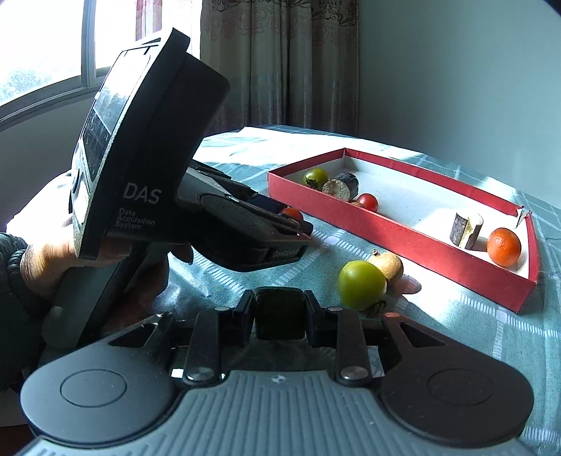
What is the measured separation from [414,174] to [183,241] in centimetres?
36.1

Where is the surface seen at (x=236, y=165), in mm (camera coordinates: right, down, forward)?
(-70, -117, 438)

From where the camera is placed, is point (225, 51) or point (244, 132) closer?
point (244, 132)

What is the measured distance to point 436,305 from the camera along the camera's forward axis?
176mm

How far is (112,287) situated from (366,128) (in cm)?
138.7

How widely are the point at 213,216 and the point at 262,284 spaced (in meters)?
0.10

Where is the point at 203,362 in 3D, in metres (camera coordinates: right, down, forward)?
(-0.019, 0.033, 0.060)

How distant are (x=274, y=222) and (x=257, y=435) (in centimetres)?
12.2

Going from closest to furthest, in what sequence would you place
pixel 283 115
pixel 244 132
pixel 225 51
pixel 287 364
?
1. pixel 287 364
2. pixel 244 132
3. pixel 225 51
4. pixel 283 115

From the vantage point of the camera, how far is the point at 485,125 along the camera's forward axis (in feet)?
2.41

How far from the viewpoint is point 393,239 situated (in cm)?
22.4

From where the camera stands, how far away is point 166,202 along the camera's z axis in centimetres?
9.4

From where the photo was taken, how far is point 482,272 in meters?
0.17

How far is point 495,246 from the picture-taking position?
201 mm

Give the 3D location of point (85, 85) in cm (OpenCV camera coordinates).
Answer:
(-74.4, -57.4, 69.1)

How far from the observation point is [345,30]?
102.6cm

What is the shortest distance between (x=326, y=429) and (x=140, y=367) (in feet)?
0.15

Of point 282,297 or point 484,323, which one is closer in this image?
point 282,297

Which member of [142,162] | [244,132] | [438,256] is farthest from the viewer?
[244,132]

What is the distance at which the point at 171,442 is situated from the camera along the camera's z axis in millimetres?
33

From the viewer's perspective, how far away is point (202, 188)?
12.9 centimetres

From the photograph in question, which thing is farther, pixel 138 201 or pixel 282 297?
pixel 282 297

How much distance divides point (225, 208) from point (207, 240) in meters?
0.02
